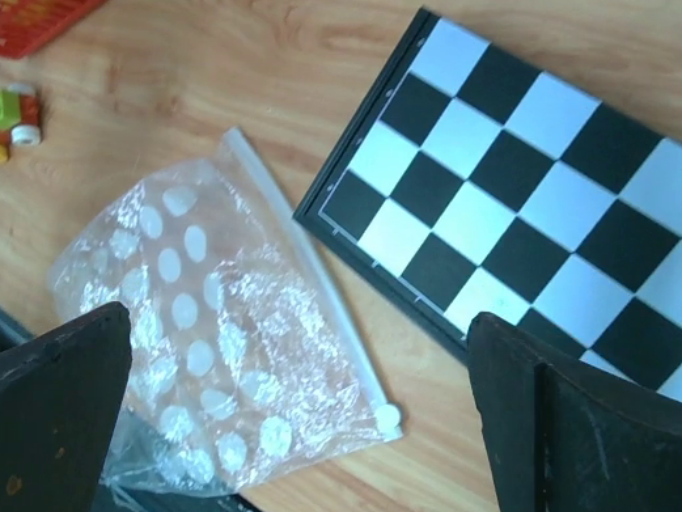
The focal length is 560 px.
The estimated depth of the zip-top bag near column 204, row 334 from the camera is 45.0 centimetres.
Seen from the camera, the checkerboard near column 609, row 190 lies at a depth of 29.2 centimetres.
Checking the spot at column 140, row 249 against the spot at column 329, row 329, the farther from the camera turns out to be the spot at column 140, row 249.
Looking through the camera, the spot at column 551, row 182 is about 30.5 centimetres away.
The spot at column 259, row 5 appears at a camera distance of 45.1 centimetres.
